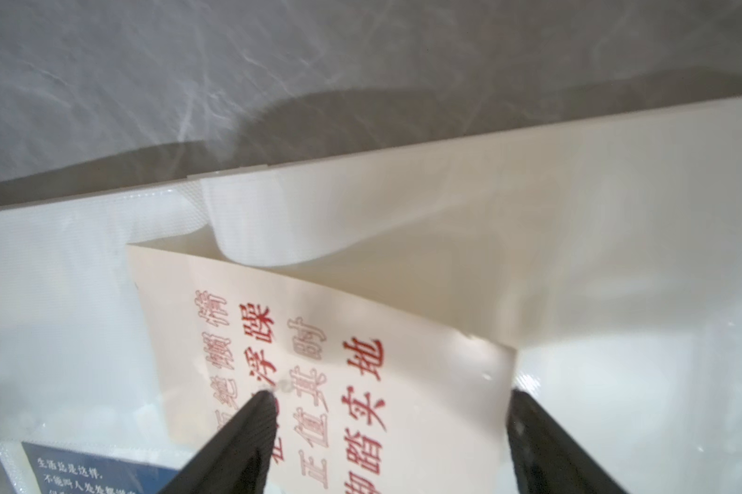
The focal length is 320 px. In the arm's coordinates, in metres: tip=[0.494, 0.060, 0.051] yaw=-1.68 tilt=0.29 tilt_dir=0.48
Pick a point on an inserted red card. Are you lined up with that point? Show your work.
Inserted red card: pixel (389, 389)
Where the gripper would land: (393, 400)
Gap right in the image ~ -0.001 m
Gap up in the image ~ 0.004 m
Image right, in the arm's axes = (cos(yaw), sin(yaw)) = (cos(-1.68), sin(-1.68)) = (-0.109, -0.994)
Image up, in the arm's axes = (-sin(yaw), cos(yaw)) = (0.994, -0.109)
Move = gap right * image right + gap up * image up = -0.001 * (-0.109, -0.994) + 0.004 * (0.994, -0.109) = (0.004, 0.001) m
Target = tip + move = (0.494, 0.060) + (0.004, 0.001) = (0.498, 0.061) m
Distance to move = sqrt(0.004**2 + 0.001**2) = 0.004 m
Lined up (within 0.02 m)? 0.004 < 0.02, so yes
